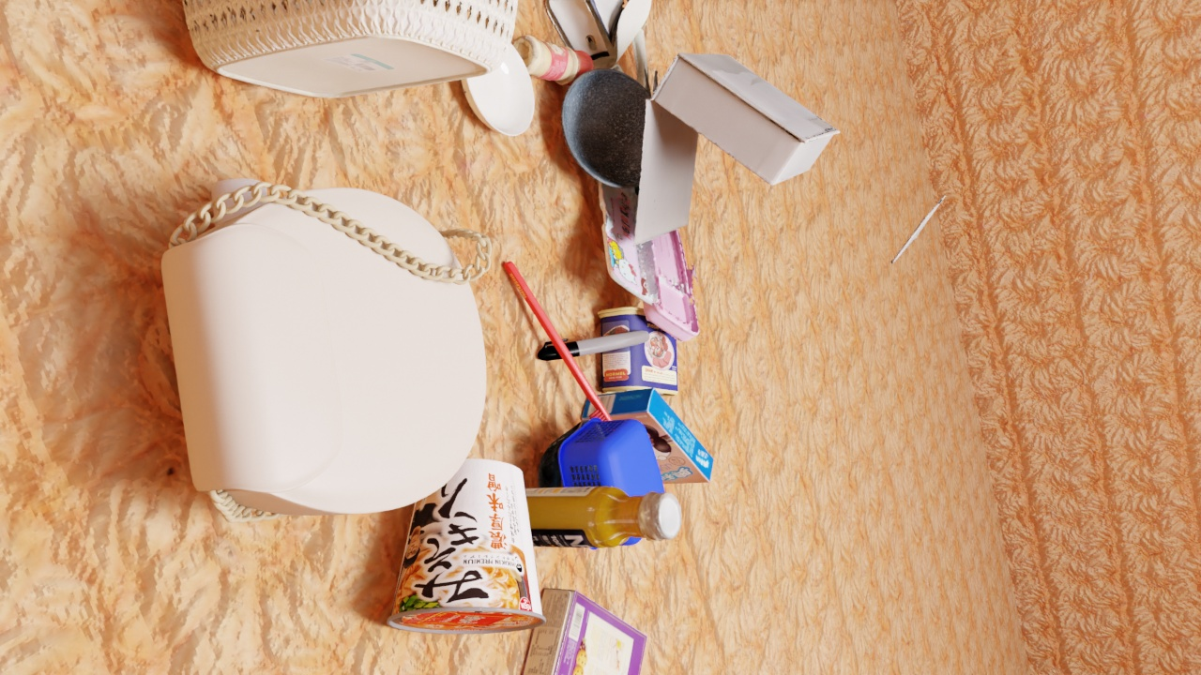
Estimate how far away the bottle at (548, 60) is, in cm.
94.0
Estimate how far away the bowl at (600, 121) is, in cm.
97.8
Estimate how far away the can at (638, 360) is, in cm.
100.3
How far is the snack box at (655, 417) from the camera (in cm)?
96.7
